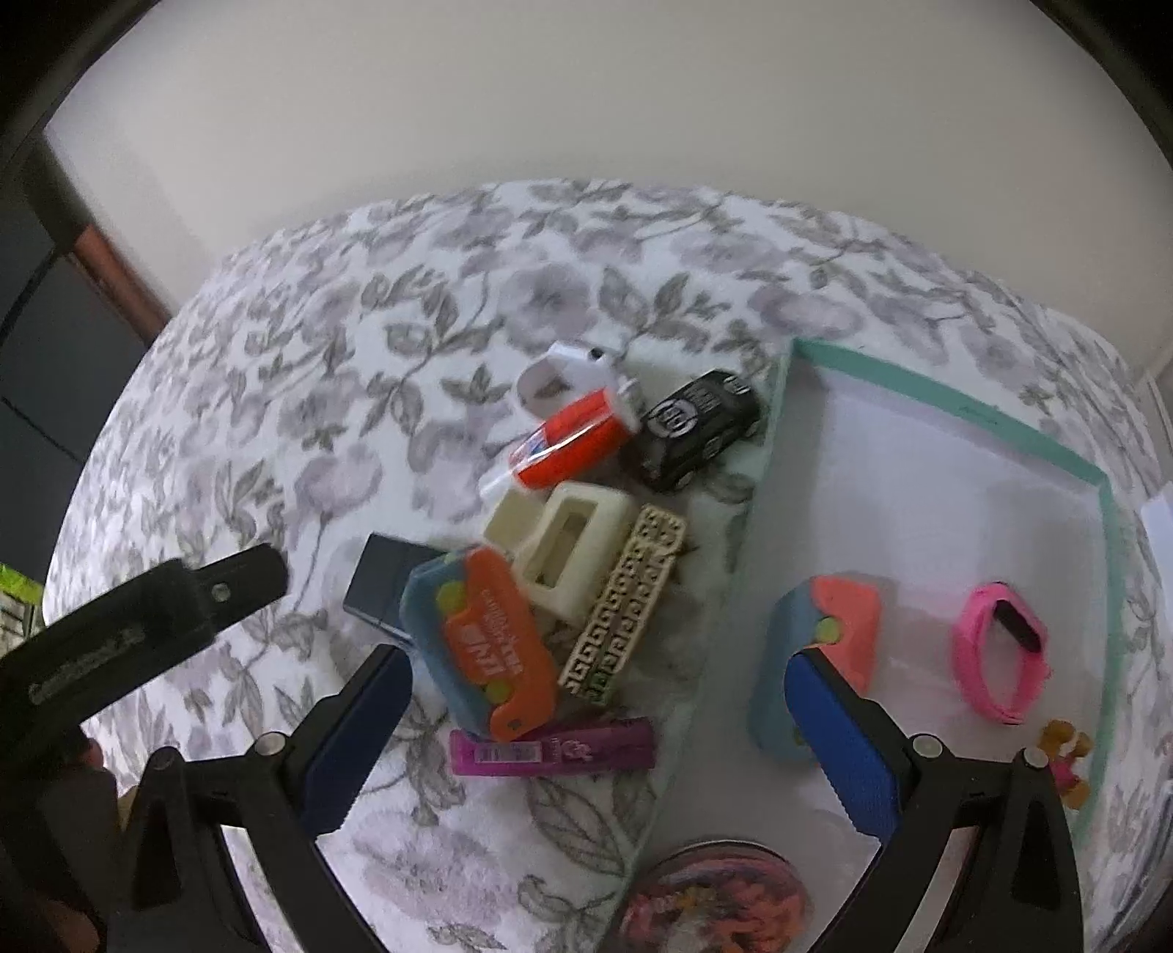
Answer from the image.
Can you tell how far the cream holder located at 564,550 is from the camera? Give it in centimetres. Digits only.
17.3
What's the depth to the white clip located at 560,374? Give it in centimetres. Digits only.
22.2
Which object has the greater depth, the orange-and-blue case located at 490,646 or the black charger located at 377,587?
black charger
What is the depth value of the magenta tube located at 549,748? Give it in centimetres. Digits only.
15.2
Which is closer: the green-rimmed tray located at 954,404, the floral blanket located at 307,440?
green-rimmed tray
